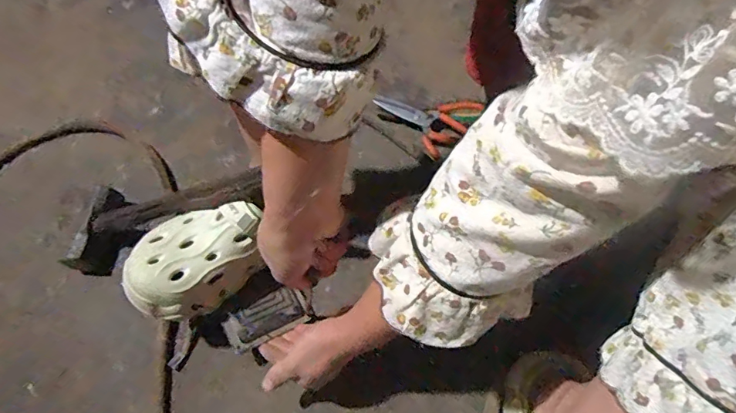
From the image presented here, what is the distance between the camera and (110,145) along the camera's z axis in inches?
27.68

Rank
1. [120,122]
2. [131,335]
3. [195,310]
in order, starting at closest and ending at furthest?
[195,310], [131,335], [120,122]

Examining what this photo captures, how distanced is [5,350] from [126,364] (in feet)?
0.47

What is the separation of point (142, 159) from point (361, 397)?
0.45 m

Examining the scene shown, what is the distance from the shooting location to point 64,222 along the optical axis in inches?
25.34

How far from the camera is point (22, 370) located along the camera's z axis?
21.92 inches

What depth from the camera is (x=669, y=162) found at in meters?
0.18

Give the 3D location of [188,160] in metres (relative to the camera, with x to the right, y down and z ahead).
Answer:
(-0.256, -0.066, 0.685)

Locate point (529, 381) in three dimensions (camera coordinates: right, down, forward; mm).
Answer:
(166, 180, 493)

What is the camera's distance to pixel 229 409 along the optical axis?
53.3 cm

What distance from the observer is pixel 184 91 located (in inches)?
28.93

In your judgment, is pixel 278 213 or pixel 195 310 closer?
pixel 278 213

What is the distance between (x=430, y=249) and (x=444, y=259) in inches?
0.54

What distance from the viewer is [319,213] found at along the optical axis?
1.177 feet

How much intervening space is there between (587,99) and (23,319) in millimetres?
659

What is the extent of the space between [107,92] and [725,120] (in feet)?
2.65

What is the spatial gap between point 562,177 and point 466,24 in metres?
0.55

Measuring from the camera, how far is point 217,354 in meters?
0.56

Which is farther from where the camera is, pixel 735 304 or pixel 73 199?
pixel 73 199

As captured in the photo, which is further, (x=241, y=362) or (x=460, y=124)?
(x=460, y=124)

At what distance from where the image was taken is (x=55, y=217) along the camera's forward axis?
64.5cm

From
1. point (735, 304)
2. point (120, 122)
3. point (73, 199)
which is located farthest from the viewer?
point (120, 122)

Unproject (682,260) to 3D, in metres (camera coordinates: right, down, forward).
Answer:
(0.178, 0.030, 0.272)
